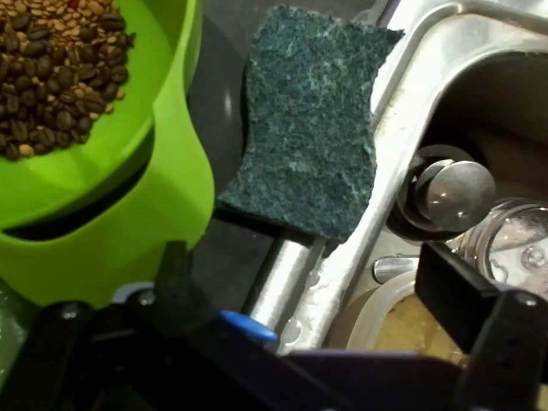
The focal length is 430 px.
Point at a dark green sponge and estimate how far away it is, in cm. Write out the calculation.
Pixel: (300, 186)
Opposite edges: (248, 109), (371, 136)
Size in pixels = √((371 − 248)² + (136 − 109)²) = 126 px
Physical size ≈ 6.2 cm
Distance from the camera = focal length × physical size / size in pixels = 430 × 6.2 / 126 = 21.2 cm
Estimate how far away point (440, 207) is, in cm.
31.2
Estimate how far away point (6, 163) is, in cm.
22.0
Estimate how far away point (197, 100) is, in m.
0.238
